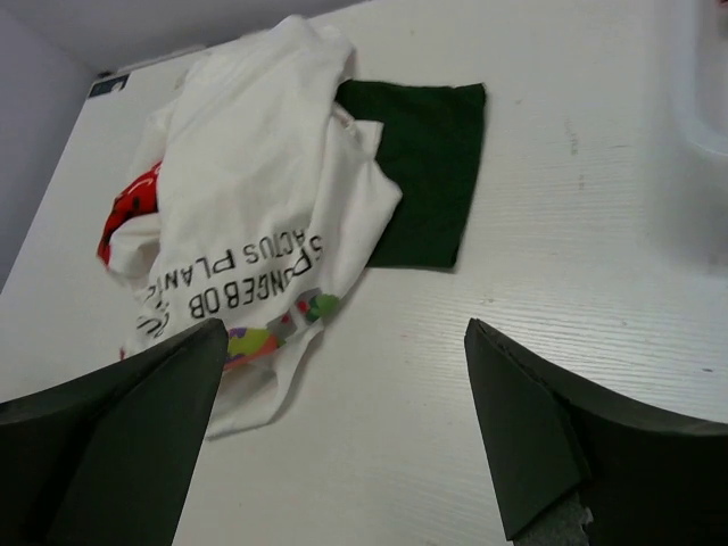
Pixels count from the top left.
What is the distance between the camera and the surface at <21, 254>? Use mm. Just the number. 721
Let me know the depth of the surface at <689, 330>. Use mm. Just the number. 278
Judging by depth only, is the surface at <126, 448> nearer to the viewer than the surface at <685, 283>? yes
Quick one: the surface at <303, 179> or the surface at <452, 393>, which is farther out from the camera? surface at <303, 179>
